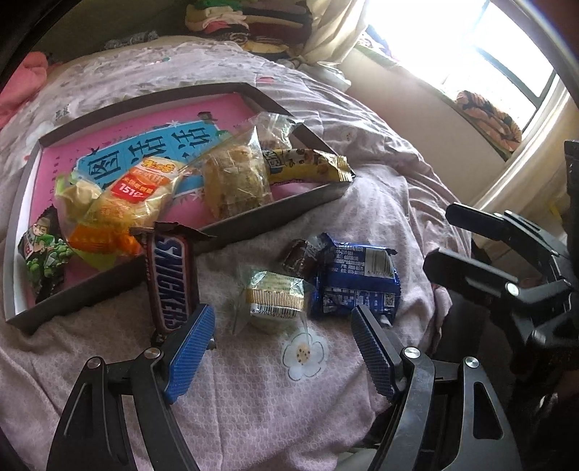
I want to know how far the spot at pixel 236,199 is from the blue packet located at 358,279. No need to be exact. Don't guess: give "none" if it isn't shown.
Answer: 102 millimetres
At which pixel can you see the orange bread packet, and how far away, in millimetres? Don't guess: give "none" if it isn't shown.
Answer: 119,207, 94 millimetres
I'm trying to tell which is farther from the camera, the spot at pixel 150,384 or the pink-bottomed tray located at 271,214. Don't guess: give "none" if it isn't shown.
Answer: The pink-bottomed tray located at 271,214
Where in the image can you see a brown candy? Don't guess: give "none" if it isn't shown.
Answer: 297,254
